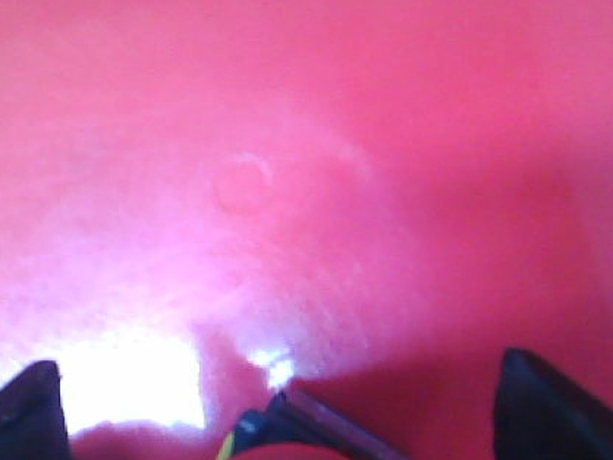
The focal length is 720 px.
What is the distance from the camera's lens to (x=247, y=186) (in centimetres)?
18.1

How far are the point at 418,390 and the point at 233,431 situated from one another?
0.045 meters

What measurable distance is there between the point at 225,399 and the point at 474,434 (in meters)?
0.059

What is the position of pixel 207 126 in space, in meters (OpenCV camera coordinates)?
(-0.025, -0.027, 0.184)

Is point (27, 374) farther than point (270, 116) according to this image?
No

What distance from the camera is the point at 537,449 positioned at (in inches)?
3.98

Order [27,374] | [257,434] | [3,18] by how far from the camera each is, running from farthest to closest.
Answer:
[3,18] → [257,434] → [27,374]

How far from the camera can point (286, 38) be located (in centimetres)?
18.4

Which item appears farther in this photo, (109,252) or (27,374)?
(109,252)

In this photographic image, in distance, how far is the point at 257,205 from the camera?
0.181 metres

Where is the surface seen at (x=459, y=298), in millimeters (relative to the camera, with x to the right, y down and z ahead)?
(37, 16, 175)

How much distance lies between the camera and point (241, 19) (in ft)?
0.609

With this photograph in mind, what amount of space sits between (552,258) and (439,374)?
0.126 ft

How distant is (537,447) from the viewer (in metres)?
0.101

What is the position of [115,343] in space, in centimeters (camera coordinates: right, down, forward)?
(-4.8, 2.8, 17.9)

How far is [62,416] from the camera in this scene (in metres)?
0.108

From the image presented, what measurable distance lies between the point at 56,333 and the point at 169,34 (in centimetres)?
8.2

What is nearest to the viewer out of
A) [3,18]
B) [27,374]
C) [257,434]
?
[27,374]

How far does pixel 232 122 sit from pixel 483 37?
66 millimetres

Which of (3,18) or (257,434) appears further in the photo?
(3,18)

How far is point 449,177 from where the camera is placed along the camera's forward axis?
7.01 inches

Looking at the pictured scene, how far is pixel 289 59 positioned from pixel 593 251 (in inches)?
3.44

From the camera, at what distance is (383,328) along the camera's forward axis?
0.576 feet
